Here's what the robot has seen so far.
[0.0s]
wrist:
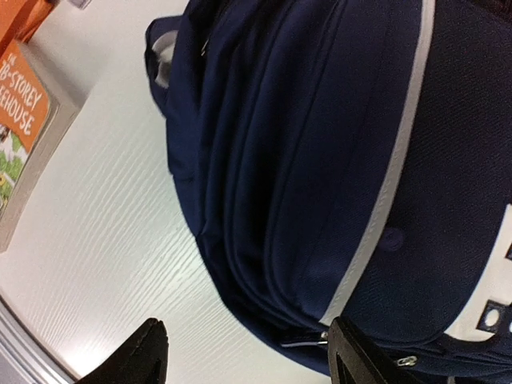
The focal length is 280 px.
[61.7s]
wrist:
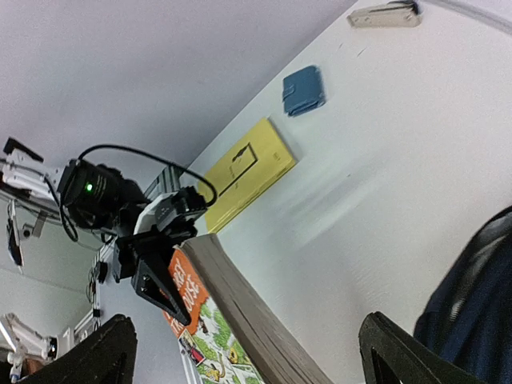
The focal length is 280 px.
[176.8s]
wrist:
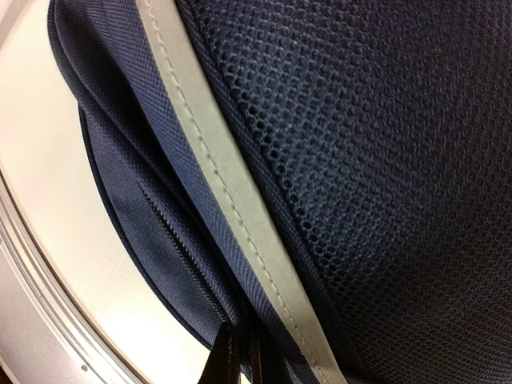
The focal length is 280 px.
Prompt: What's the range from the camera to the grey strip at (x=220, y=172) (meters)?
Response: 0.065 m

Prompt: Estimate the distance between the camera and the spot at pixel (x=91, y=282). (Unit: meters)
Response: 0.284 m

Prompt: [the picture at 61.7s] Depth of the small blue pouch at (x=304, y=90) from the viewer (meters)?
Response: 0.489 m

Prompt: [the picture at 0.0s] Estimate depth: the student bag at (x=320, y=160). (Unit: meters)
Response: 0.134 m

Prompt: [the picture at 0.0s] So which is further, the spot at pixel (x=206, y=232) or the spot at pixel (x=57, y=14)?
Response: The spot at pixel (x=57, y=14)

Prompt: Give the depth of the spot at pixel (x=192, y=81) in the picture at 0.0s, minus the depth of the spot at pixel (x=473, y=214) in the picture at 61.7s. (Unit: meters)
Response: -0.095 m

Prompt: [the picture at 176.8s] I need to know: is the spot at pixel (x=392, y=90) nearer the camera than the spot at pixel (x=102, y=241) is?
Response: Yes

